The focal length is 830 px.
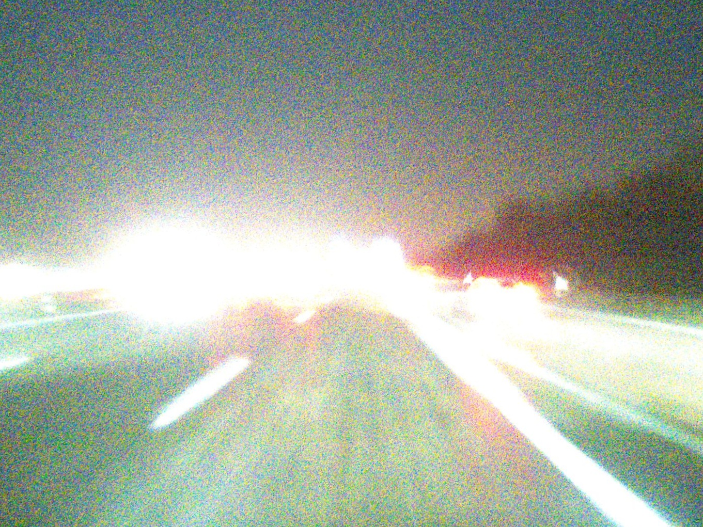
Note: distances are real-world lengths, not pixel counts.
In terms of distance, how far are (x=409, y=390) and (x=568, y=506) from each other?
536 cm

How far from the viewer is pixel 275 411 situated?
898cm

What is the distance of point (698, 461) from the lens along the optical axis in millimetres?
6560

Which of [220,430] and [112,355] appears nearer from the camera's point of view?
[220,430]

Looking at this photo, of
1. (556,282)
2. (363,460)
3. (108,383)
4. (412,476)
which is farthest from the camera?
(556,282)

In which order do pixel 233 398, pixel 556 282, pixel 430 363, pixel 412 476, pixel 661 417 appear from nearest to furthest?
pixel 412 476 < pixel 661 417 < pixel 233 398 < pixel 430 363 < pixel 556 282

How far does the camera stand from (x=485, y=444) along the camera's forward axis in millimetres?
7228

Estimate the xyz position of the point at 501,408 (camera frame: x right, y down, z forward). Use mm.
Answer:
(1683, 1550, 9261)

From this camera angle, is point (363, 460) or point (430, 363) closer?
point (363, 460)

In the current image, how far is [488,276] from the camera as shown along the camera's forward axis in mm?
24227

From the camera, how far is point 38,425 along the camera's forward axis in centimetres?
816

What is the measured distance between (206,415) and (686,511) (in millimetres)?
5105

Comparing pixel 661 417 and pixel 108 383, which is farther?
pixel 108 383

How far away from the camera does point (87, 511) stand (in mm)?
5259

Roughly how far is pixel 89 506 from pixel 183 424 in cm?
288

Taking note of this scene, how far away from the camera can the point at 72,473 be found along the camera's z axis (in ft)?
20.2

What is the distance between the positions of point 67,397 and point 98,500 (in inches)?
183

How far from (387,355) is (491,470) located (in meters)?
8.39

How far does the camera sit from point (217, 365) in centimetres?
1309

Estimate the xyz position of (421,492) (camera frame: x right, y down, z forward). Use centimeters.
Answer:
(49, 152, 578)

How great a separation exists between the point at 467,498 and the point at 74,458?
10.6 feet

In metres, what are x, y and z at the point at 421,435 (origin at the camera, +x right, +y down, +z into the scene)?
(0.64, 1.50, 7.61)

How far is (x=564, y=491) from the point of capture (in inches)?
222
